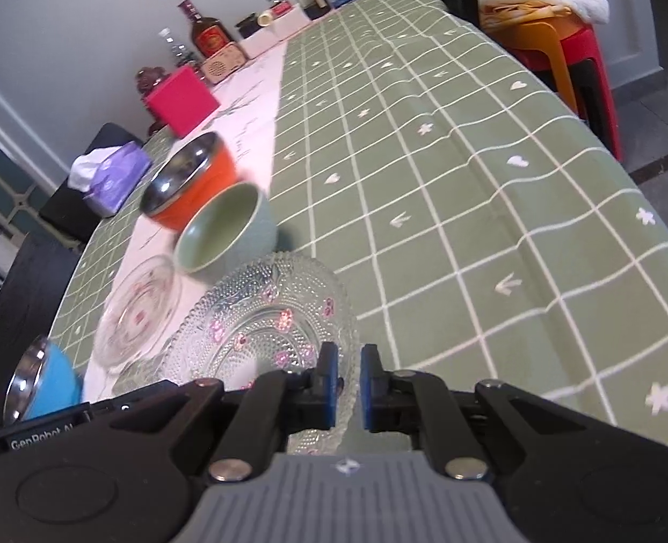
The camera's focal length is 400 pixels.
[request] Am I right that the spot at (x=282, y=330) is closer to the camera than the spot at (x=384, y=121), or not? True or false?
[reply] true
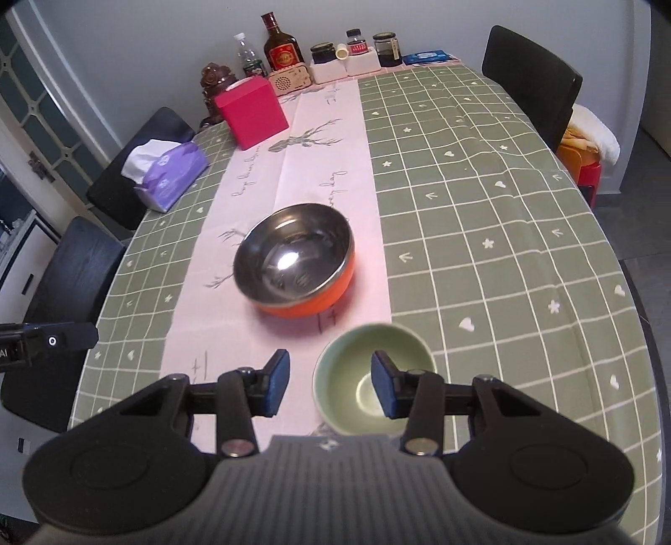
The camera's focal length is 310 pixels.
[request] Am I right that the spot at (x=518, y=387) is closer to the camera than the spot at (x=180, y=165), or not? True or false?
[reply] true
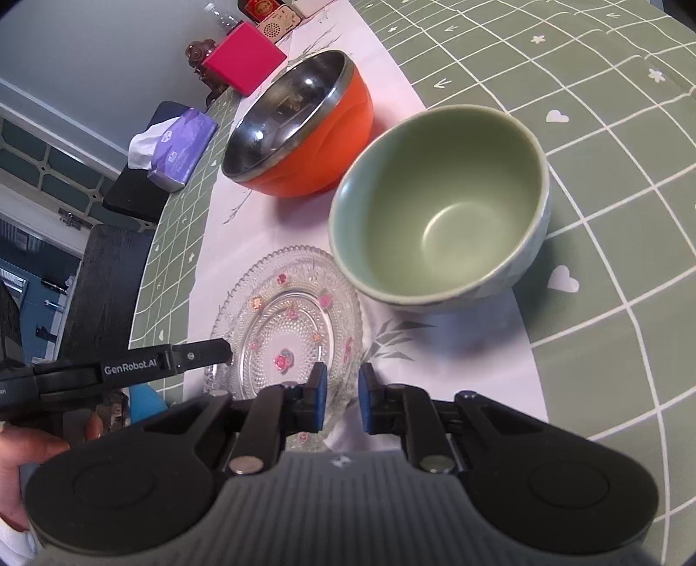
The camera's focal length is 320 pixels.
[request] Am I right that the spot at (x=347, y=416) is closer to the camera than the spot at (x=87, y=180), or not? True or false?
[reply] true
